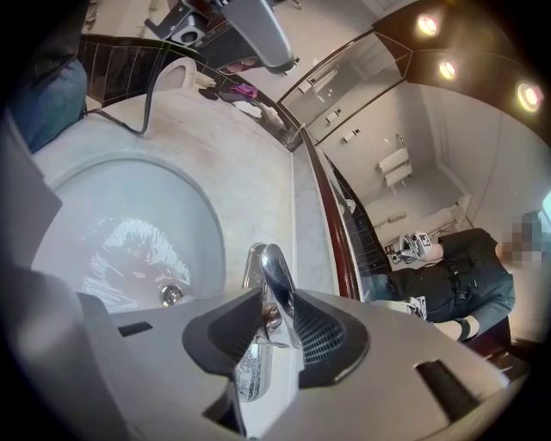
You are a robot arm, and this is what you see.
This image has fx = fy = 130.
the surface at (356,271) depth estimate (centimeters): 19.3
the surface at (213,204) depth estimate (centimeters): 23.2
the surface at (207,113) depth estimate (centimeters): 34.5
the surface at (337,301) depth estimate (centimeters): 7.2
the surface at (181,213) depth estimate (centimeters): 18.8
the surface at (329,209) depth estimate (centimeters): 29.1
